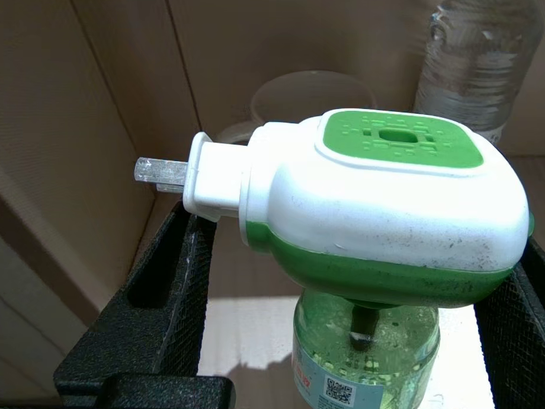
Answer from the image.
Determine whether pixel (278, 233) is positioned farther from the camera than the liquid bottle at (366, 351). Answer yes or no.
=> no
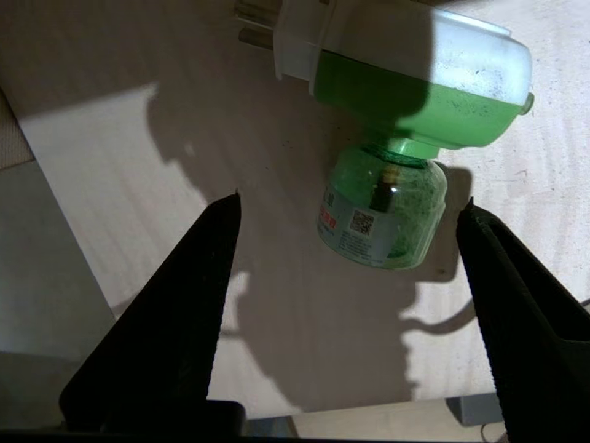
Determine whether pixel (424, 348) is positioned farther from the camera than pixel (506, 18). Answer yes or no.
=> yes
